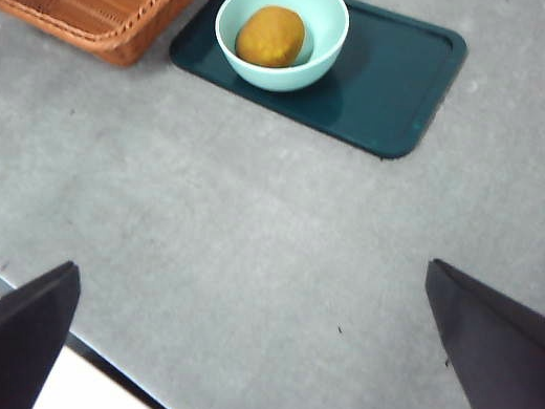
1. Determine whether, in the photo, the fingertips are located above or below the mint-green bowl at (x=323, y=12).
below
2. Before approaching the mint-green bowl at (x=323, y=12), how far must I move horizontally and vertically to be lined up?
6.7 cm right, 4.2 cm up
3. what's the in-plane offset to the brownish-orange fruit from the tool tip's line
1.6 cm right, 2.2 cm up
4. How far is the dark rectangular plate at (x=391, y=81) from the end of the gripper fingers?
approx. 36.7 cm
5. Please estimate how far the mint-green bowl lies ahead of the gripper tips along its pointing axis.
approx. 37.0 cm
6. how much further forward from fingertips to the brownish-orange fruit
approx. 34.0 cm
